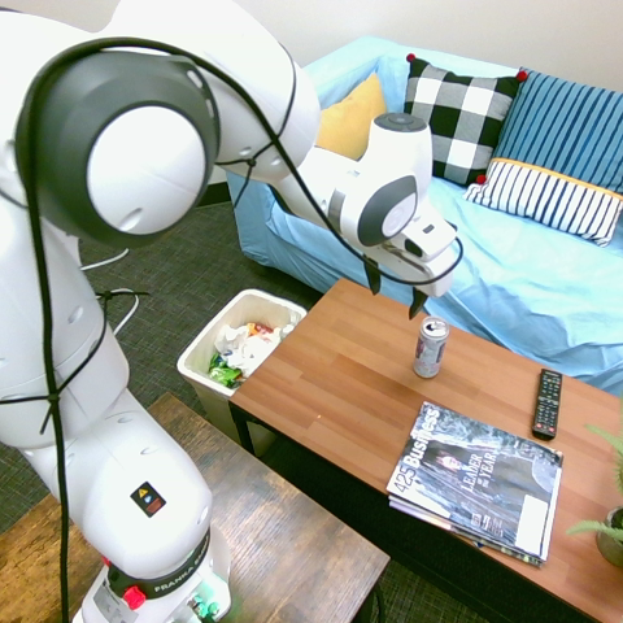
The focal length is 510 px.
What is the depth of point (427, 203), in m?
0.719
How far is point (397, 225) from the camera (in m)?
0.647
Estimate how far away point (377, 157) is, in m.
0.623
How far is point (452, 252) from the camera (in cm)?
74.1
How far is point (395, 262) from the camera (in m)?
0.807
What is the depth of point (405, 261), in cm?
78.3
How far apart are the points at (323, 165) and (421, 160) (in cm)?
12.5
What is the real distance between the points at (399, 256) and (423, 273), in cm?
5.0
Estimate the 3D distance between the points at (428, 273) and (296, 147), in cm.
37.7
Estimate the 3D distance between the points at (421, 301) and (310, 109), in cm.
47.5
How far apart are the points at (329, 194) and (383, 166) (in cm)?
7.4
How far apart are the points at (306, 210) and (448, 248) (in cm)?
22.0
